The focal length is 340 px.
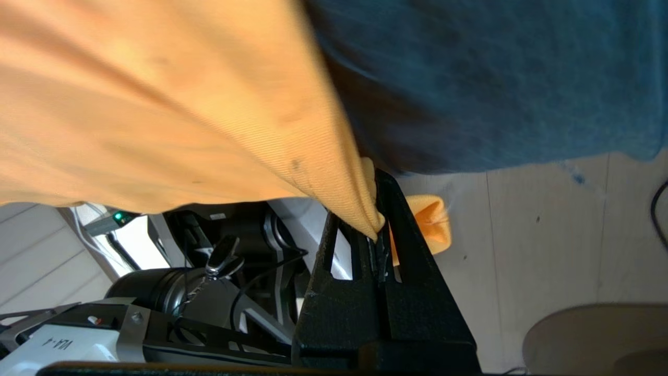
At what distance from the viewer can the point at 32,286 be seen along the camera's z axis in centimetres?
117.5

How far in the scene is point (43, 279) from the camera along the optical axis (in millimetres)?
1201

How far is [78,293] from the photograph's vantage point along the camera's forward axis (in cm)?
129.4

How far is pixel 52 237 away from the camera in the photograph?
122.2 centimetres

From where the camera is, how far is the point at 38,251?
1.190m

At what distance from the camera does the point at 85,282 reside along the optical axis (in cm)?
131.5

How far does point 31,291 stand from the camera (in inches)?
46.27
